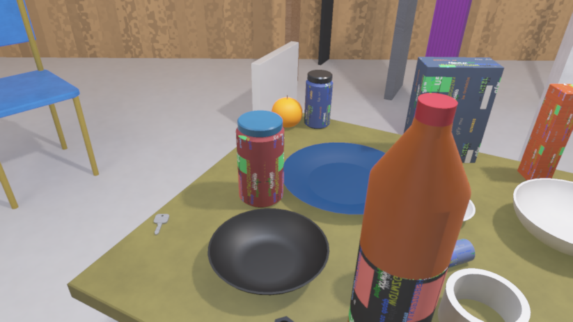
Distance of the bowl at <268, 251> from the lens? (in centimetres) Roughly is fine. 61 centimeters.
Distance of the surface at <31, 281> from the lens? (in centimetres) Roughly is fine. 150 centimeters.
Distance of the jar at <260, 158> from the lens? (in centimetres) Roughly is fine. 65 centimeters.
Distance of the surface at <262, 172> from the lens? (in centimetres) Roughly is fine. 66 centimeters.
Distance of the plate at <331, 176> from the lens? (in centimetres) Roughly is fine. 78 centimeters.
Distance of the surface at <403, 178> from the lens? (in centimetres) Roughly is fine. 34 centimeters.
